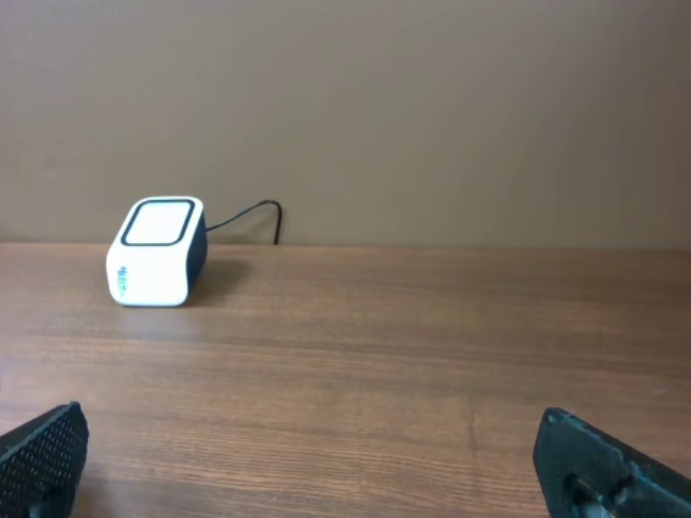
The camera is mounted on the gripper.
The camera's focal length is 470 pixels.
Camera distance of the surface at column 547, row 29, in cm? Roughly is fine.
51 cm
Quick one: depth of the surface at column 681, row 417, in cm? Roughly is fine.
35 cm
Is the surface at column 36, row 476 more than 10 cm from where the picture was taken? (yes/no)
no
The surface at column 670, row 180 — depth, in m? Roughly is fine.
0.57 m
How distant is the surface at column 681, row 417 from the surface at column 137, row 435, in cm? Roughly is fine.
39 cm
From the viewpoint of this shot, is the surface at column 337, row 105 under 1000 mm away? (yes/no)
yes
